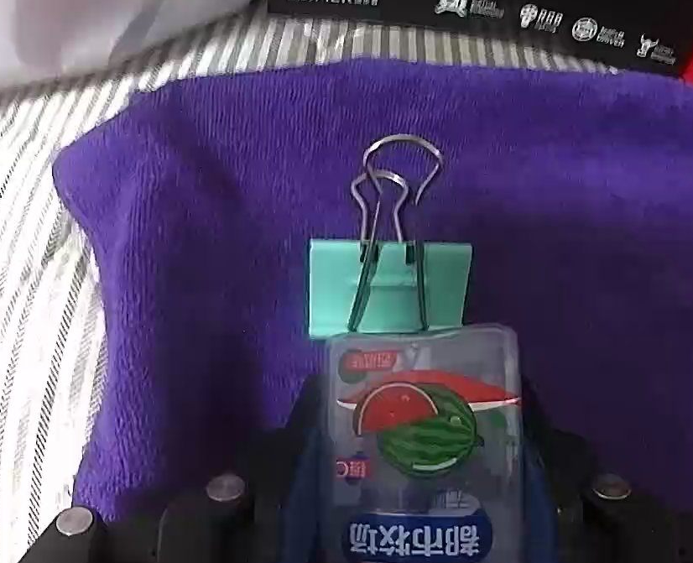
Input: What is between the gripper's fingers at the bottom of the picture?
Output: It is a small clear plastic case with a watermelon picture and Chinese writing on it.
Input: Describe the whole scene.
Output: A gripper holds a clear plastic case with a watermelon picture on it, next to a mint green binder clip with metal handles. They are above a purple towel spread over a striped cloth. Part of a black item with white printing shows along the top edge.
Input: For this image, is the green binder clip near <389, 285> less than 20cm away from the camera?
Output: Yes.
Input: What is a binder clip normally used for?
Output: It is normally used to hold sheets of paper together.
